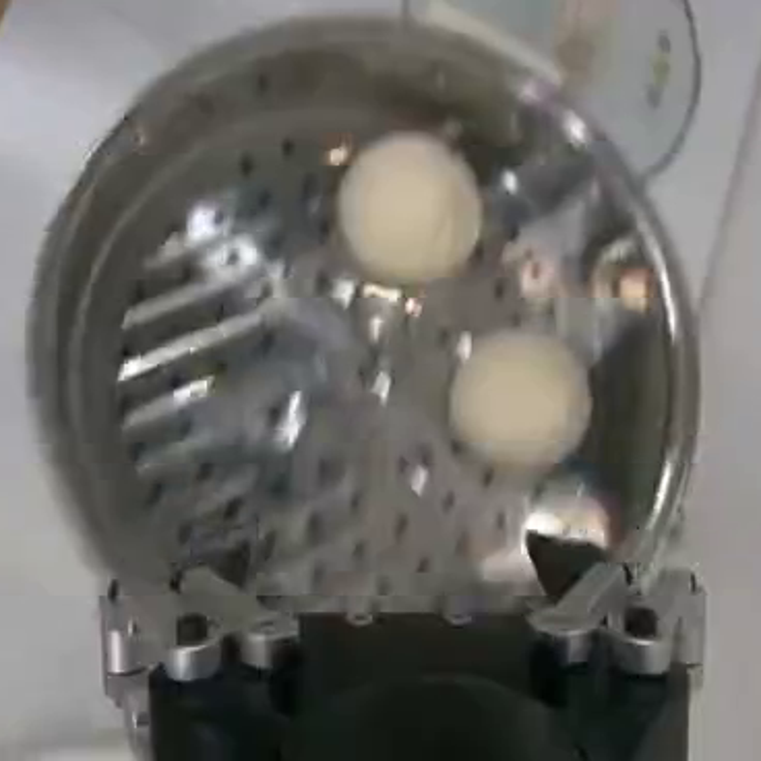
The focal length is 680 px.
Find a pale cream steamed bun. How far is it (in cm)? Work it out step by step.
Pixel: (408, 197)
Opposite edges: (409, 133), (409, 282)
Span in the image = 282 − 133 = 149 px
Physical span ≈ 7.4 cm
Depth = focal length × physical span ÷ span in the image = 680 × 7.4 ÷ 149 = 33.8 cm
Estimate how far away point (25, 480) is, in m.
0.446
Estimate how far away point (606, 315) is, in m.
0.352
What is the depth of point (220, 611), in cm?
13.4
